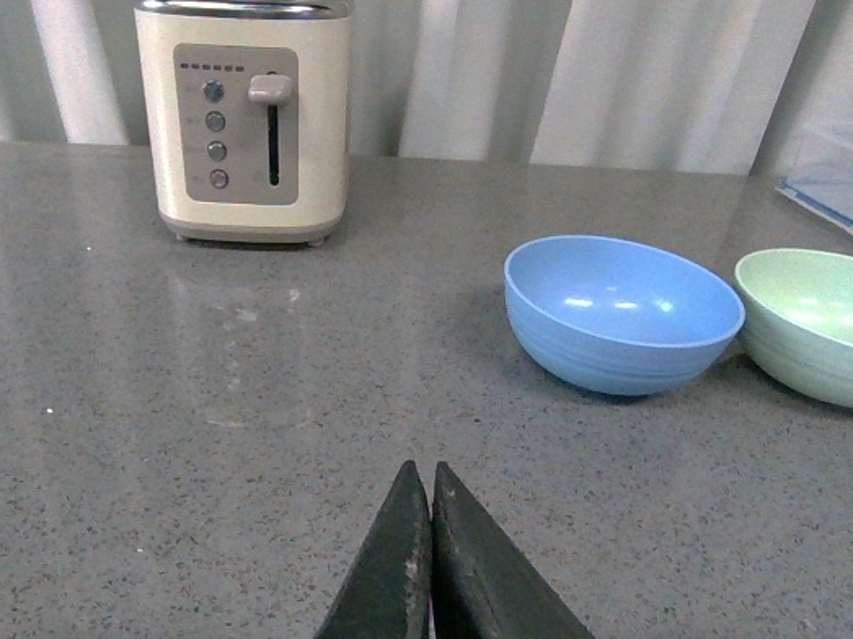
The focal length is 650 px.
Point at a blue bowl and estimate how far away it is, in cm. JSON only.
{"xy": [618, 315], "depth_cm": 42.3}
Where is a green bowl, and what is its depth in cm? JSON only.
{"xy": [824, 354], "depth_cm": 34.0}
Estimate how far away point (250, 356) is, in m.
0.396
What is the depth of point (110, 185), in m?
0.645
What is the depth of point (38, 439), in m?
0.324
